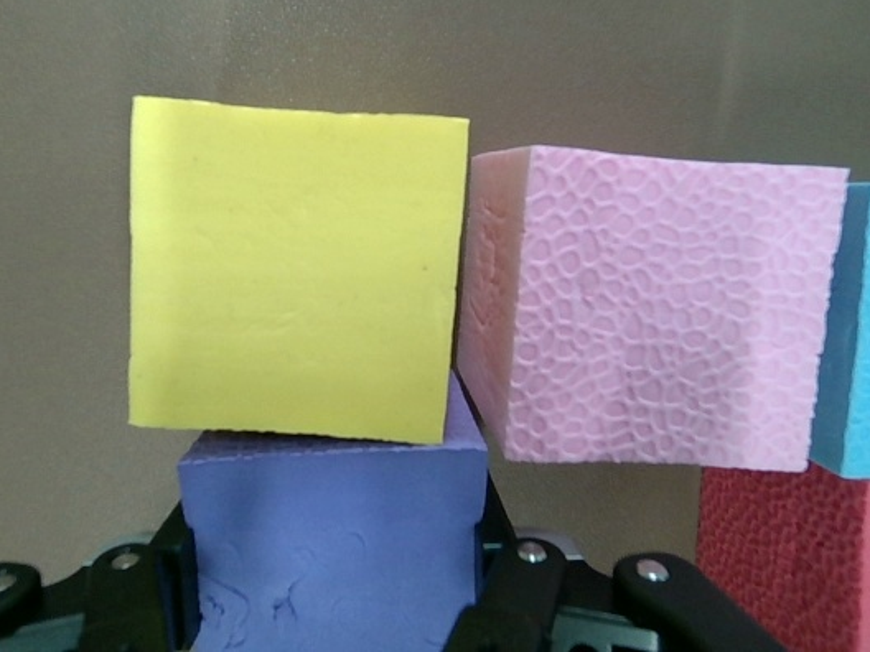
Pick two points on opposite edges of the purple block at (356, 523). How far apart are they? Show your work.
True span ≈ 5.6 cm
Opposite edges: (197, 540), (482, 510)
Apparent span = sqrt((482 - 197)^2 + (540 - 510)^2) = 287 px
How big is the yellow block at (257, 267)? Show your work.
True span ≈ 5.8 cm
Opposite edges: (132, 260), (456, 280)
Apparent span = sqrt((456 - 132)^2 + (280 - 260)^2) = 325 px
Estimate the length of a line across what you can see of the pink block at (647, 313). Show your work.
True span ≈ 5.6 cm
Opposite edges: (637, 460), (659, 160)
Apparent span = sqrt((659 - 637)^2 + (460 - 160)^2) = 301 px
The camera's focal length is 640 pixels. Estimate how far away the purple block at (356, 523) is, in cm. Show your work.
Distance from the camera = focal length * true span / apparent span = 640 * 5.6 / 287 = 12.5 cm
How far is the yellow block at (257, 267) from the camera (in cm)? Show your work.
Distance from the camera = focal length * true span / apparent span = 640 * 5.8 / 325 = 11.4 cm
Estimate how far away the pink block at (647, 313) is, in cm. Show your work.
Distance from the camera = focal length * true span / apparent span = 640 * 5.6 / 301 = 11.9 cm
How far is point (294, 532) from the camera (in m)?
0.125
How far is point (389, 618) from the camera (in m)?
0.129
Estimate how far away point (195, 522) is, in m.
0.124
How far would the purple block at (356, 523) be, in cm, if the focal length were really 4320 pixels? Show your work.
Distance from the camera = focal length * true span / apparent span = 4320 * 5.6 / 287 = 84.3 cm
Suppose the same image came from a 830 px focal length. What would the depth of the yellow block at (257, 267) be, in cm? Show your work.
Distance from the camera = focal length * true span / apparent span = 830 * 5.8 / 325 = 14.8 cm
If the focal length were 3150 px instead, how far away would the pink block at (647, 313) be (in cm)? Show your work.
Distance from the camera = focal length * true span / apparent span = 3150 * 5.6 / 301 = 58.6 cm
